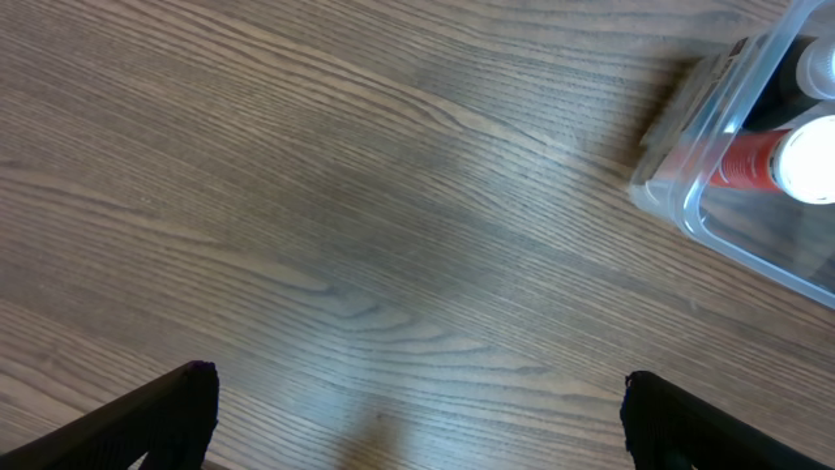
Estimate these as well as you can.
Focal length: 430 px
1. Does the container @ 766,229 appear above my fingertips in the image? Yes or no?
Yes.
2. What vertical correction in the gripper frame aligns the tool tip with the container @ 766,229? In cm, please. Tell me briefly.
It's 5.7 cm down.
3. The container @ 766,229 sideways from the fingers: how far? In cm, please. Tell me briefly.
It's 25.3 cm to the right.
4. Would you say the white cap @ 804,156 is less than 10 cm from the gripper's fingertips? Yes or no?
No
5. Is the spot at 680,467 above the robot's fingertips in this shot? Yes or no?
No.
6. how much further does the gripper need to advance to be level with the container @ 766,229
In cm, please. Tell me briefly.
Roughly 20.7 cm.
